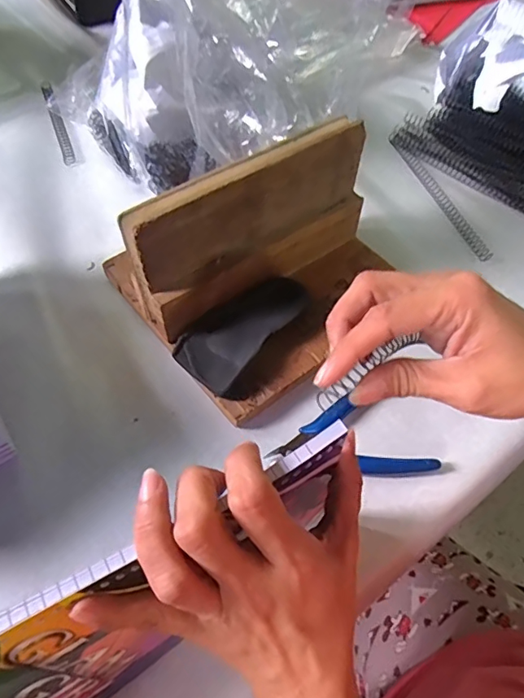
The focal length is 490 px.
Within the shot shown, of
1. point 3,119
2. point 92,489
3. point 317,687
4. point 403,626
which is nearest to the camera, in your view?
point 317,687

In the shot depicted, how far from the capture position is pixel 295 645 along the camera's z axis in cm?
21.4

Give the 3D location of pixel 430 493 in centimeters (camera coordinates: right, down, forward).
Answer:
(12.2, 10.5, 35.5)

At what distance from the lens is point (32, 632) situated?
18.9 centimetres

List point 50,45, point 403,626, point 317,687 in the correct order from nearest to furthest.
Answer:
point 317,687, point 403,626, point 50,45

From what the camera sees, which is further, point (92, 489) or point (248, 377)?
point (248, 377)

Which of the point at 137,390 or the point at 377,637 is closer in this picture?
the point at 137,390

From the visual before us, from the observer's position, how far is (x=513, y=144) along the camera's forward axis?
21.44 inches

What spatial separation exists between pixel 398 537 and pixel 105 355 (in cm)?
26.8

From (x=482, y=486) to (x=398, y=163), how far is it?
371 millimetres

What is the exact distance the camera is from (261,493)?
0.639ft

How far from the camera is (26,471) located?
0.357 m

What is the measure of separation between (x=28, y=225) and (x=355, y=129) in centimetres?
33.0

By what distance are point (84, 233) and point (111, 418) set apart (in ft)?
0.689

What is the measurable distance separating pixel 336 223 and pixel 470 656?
1.246 feet

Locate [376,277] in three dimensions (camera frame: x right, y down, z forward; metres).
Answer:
(0.057, -0.035, 0.243)

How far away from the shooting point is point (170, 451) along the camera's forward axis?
36.7 cm

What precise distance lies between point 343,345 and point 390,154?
41.9 cm

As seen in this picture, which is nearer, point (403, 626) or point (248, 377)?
point (248, 377)

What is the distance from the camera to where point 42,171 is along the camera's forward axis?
1.755ft

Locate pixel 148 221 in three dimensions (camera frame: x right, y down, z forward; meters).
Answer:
(-0.075, -0.084, 0.322)

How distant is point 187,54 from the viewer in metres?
0.429

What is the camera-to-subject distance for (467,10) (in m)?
0.745
